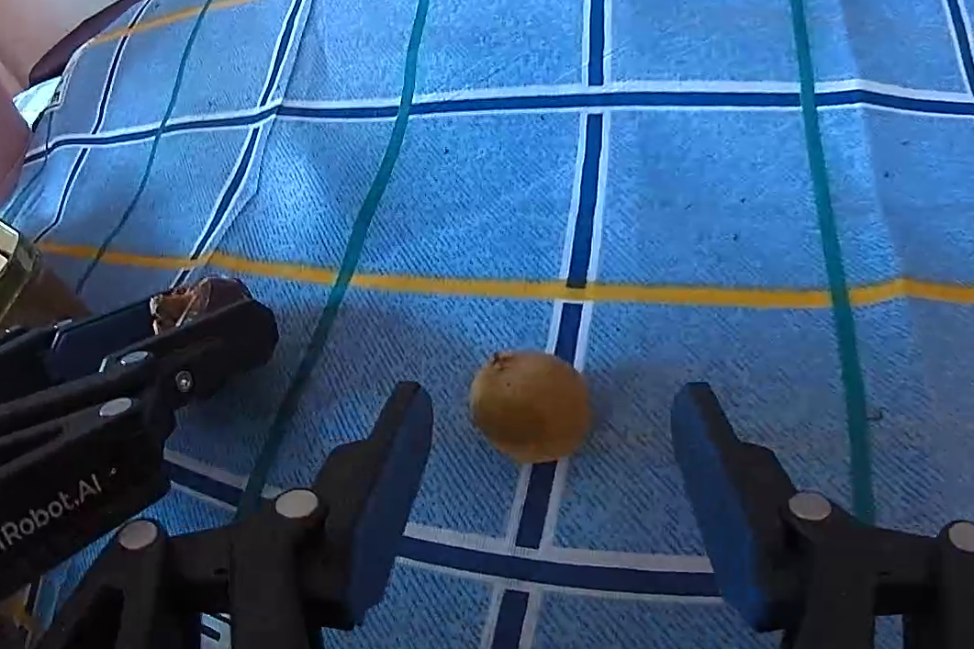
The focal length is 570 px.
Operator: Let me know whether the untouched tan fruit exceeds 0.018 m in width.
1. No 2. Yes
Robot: 2. Yes
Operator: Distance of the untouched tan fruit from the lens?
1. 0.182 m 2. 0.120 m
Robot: 2. 0.120 m
